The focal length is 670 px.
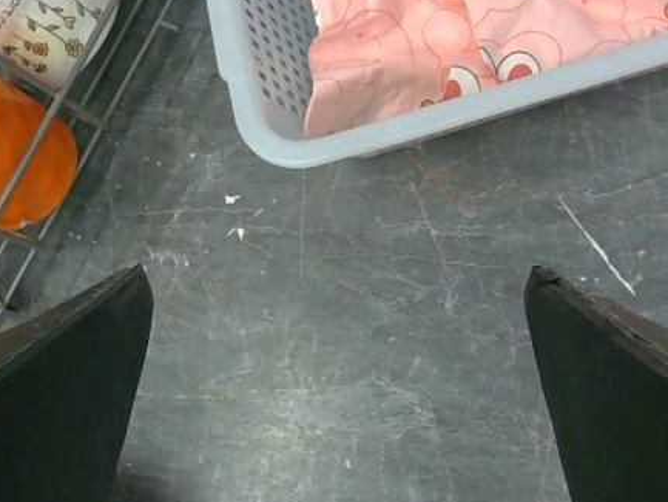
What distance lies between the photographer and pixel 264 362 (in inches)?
16.48

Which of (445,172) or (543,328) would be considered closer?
(543,328)

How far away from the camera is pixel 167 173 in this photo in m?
0.468

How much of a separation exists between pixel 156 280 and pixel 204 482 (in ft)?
0.435

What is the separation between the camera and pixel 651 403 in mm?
90

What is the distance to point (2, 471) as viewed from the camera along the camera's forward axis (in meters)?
0.088

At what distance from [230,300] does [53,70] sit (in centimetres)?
18.7

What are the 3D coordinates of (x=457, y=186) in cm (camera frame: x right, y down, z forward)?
(7.6, -4.0, 40.8)

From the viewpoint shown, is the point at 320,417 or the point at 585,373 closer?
the point at 585,373

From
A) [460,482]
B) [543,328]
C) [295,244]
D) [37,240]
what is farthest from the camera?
[37,240]

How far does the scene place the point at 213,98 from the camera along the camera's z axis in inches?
18.53

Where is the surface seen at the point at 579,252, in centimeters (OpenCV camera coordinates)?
(14.1, 0.1, 38.0)

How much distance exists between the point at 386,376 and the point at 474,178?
130 mm

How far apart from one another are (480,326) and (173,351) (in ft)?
0.642

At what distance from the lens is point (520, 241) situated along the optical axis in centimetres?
39.0

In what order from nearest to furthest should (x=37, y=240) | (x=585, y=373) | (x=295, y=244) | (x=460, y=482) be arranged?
(x=585, y=373)
(x=460, y=482)
(x=295, y=244)
(x=37, y=240)

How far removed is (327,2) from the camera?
0.372m

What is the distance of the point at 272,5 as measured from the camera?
0.397 meters

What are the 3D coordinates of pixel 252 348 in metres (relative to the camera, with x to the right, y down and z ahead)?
(-0.051, 0.060, 0.422)

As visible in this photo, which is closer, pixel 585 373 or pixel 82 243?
pixel 585 373

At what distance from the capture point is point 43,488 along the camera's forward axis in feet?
0.328

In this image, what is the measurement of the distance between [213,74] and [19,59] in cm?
12.7

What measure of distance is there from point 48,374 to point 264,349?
323 mm
